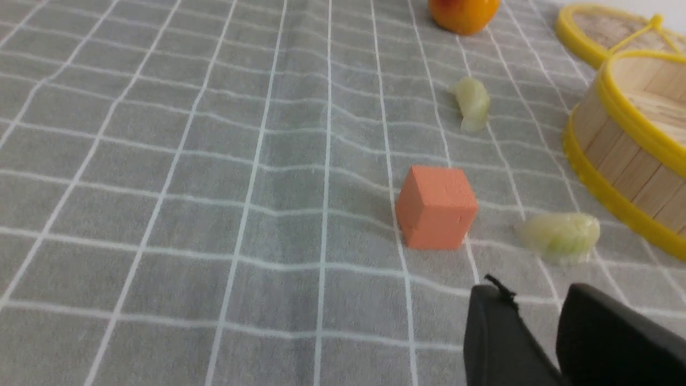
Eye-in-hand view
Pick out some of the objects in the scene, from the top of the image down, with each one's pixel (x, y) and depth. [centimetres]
1. wooden steamer basket: [593, 32], 58.4 cm
2. pale green vegetable piece: [473, 99], 41.2 cm
3. wooden steamer basket: [625, 140], 35.4 cm
4. yellow rimmed lid: [671, 153], 32.9 cm
5. orange cube block: [436, 207], 27.7 cm
6. pale green vegetable piece: [563, 238], 30.9 cm

